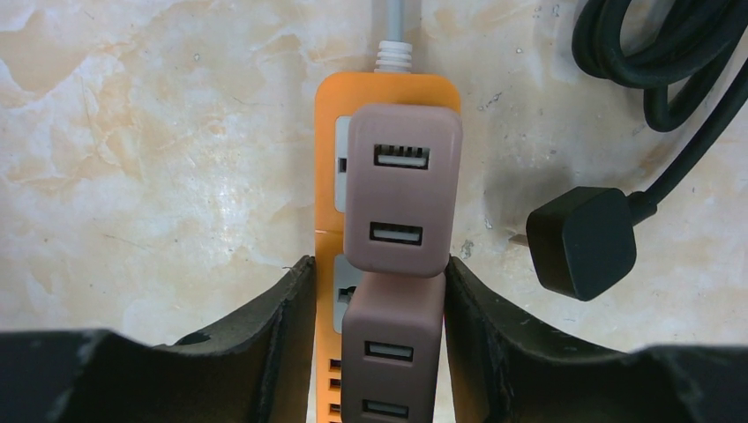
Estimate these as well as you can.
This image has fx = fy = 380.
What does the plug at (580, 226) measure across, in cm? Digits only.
3.9
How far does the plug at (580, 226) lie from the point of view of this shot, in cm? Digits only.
13.0
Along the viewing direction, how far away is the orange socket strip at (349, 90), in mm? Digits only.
120
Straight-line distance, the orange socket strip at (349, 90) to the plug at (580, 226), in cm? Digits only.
9.0
